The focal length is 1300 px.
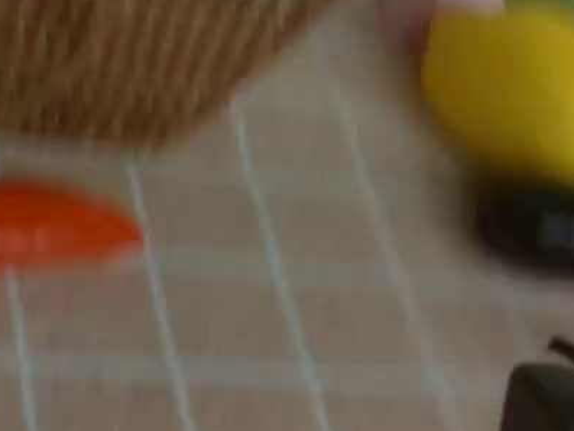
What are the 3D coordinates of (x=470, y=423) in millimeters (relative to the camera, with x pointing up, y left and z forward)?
(-73, -63, 484)

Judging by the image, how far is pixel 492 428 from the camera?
489 millimetres

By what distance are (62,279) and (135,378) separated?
0.038 meters

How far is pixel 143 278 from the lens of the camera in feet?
1.395

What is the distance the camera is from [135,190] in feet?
1.465

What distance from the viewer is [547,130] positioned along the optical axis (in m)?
0.558

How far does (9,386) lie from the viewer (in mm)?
364

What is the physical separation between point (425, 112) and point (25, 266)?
0.257 metres

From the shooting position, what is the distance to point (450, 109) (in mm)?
580

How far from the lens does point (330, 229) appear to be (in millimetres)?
506

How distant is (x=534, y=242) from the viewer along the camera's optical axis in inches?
21.36

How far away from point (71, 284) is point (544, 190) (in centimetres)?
22.2

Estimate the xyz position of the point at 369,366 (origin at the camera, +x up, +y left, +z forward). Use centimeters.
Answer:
(-5.2, -2.8, 46.9)

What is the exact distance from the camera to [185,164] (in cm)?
47.6

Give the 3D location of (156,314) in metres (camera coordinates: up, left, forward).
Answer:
(-0.032, 0.041, 0.419)
